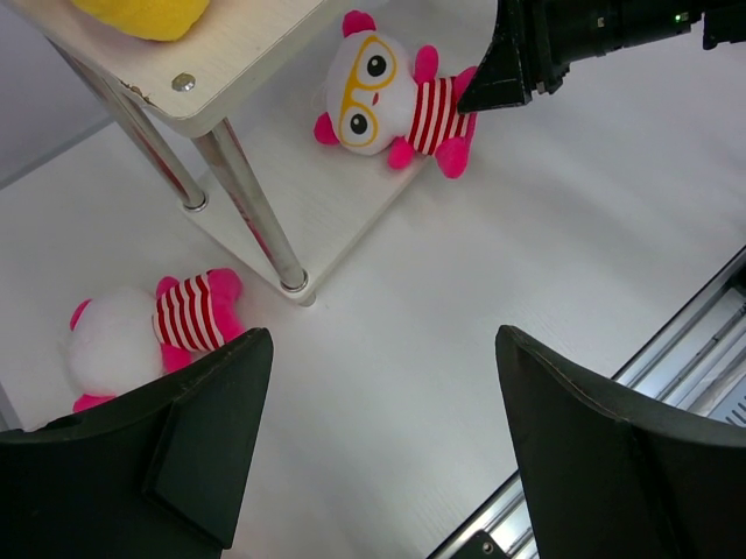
1. Give me the side offset to the yellow stuffed toy @ (159, 20), measured from the fingertips. No need to be exact.
Left 11 cm.
2. i need the depth for the pink stuffed toy @ (387, 101)
No need to be exact.
About 48 cm.
